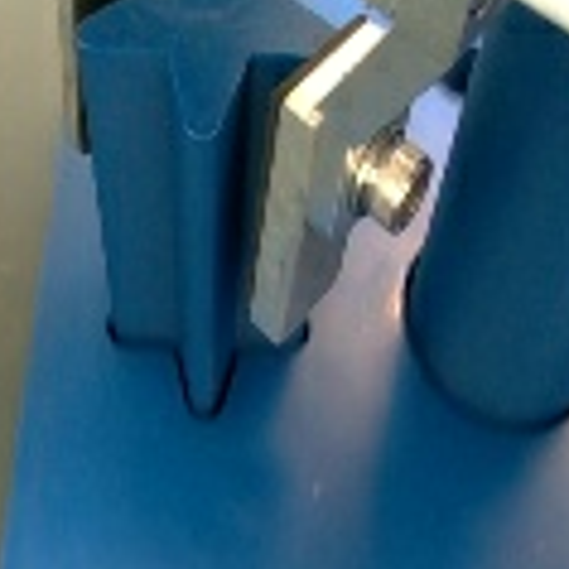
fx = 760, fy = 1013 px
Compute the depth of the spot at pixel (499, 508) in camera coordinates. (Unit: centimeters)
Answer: about 16.0cm
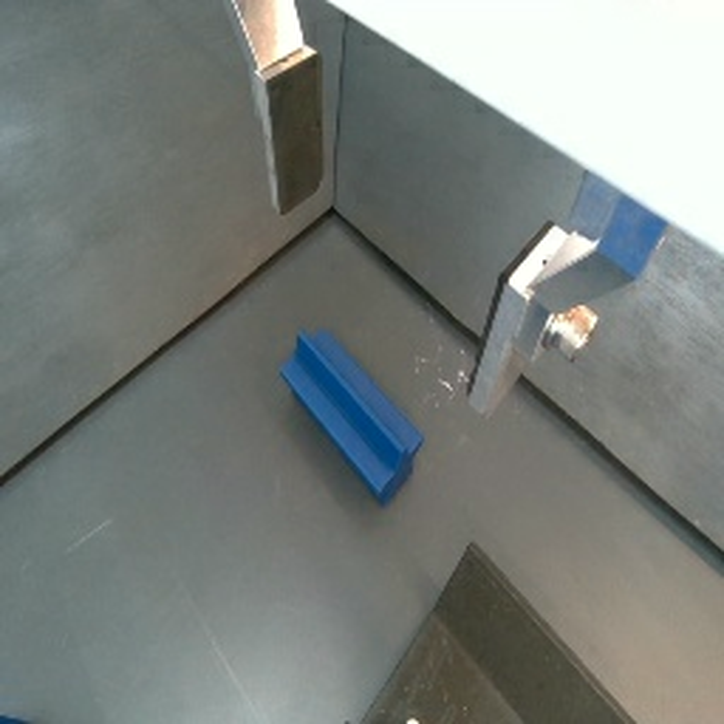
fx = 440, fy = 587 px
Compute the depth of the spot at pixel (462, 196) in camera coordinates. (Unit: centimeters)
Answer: about 36.3cm
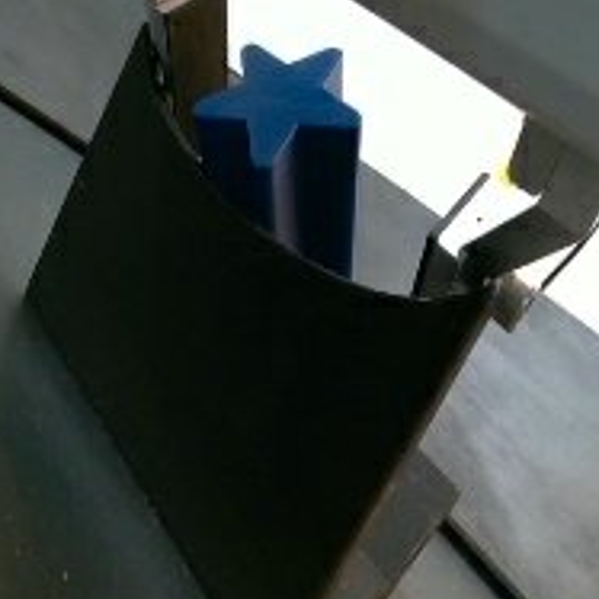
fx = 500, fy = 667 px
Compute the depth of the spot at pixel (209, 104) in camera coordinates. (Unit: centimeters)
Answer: about 13.1cm
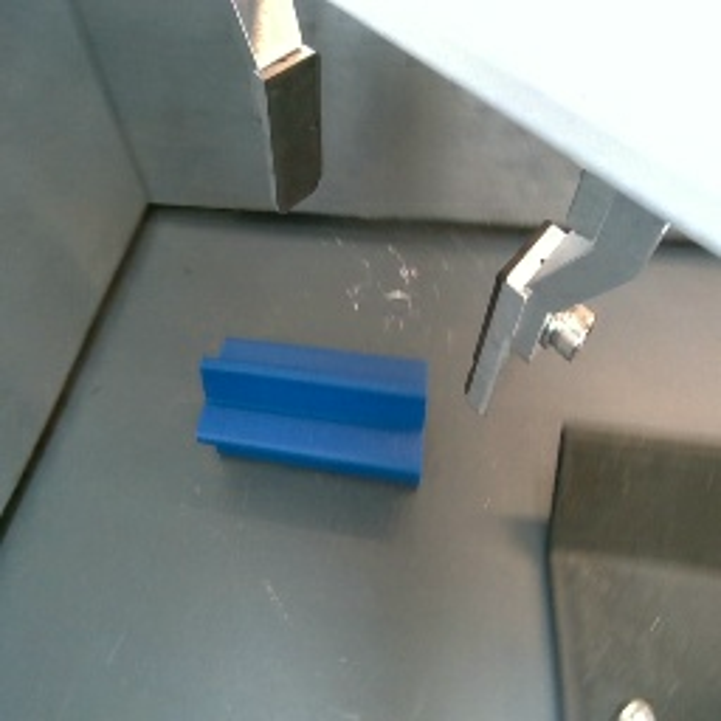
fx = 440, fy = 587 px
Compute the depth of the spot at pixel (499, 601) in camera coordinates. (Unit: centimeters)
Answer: about 18.3cm
